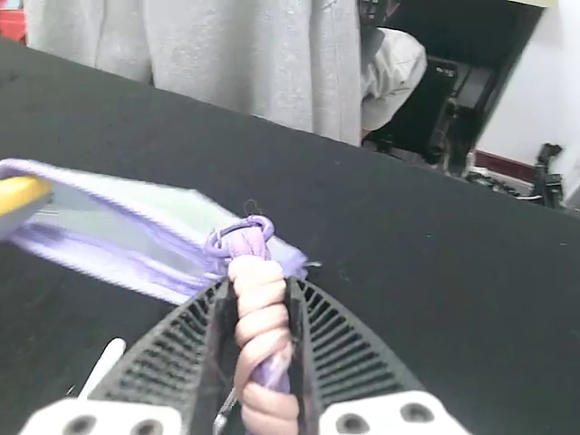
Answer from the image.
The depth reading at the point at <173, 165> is forty centimetres.
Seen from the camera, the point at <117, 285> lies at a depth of thirty-one centimetres.
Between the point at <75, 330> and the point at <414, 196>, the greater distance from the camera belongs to the point at <414, 196>.
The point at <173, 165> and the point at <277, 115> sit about twenty-five centimetres from each other.
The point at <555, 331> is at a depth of thirty-one centimetres.
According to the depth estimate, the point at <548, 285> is thirty-four centimetres from the camera.
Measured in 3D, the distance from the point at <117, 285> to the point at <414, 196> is twenty-eight centimetres.
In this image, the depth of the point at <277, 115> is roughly sixty centimetres.
